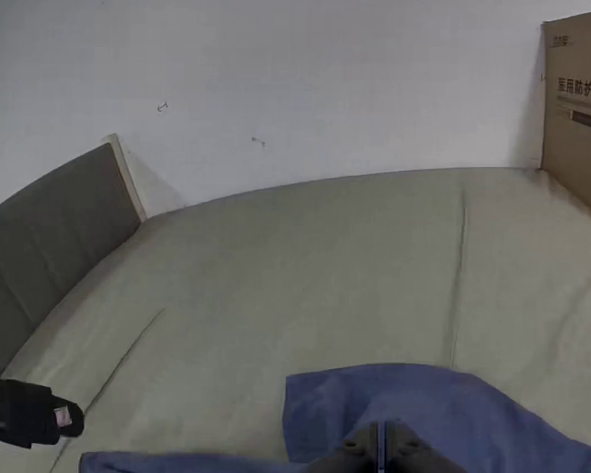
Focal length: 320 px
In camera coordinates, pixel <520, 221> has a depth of 51.9 cm.
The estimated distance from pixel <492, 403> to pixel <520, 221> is 45.0 cm.
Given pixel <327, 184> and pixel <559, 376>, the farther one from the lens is pixel <327, 184>.
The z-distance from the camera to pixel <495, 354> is 27.6 cm.
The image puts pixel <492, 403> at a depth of 21.4 cm.
